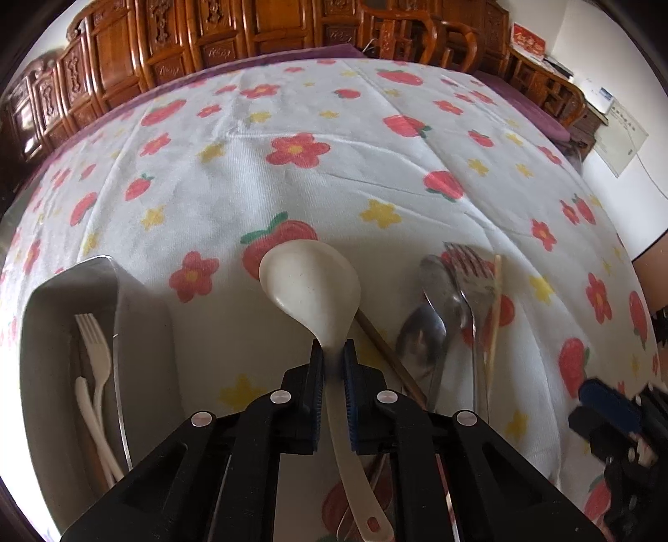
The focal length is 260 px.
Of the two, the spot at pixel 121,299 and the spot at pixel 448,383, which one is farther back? I think the spot at pixel 448,383.
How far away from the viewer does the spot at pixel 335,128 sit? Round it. That's 22 centimetres.
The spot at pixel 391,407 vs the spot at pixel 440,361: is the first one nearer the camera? Yes.
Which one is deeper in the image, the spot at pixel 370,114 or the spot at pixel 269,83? The spot at pixel 269,83 is more distant.
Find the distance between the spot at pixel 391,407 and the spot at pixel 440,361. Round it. Around 7 centimetres.
